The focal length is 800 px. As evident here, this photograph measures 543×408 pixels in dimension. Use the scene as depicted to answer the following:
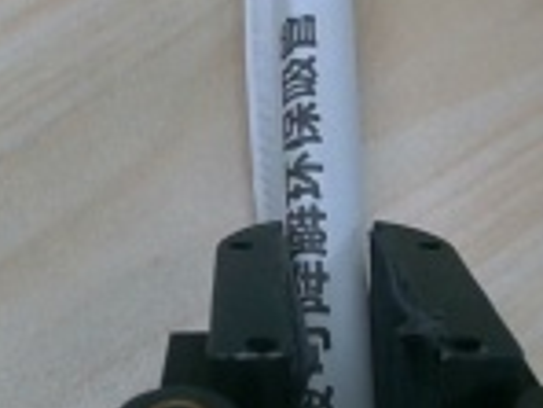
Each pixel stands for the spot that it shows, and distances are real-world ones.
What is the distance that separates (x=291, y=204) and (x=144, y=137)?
0.120 feet

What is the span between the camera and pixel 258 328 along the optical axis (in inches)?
3.13

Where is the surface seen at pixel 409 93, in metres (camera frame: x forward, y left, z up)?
(0.138, -0.024, 0.019)

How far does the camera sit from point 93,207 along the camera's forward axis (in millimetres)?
125

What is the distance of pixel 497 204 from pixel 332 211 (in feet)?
0.125

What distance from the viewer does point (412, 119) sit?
0.135 metres

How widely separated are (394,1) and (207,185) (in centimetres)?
5.1

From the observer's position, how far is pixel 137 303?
11.9 cm

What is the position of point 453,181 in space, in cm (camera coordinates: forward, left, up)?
(13.0, -3.0, 0.3)

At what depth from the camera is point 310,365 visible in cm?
9.4

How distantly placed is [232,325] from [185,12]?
79 millimetres

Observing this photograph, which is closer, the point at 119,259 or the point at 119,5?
the point at 119,259

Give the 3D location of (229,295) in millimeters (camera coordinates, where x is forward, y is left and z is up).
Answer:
(86, 5, -10)

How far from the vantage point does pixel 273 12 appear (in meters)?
0.128

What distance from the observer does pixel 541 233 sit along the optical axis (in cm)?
12.7

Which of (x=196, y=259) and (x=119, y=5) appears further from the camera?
(x=119, y=5)

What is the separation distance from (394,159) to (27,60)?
0.065 metres

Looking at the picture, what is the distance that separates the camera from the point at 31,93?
0.441ft

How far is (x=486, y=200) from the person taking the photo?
129 millimetres

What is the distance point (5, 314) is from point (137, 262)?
2.1cm
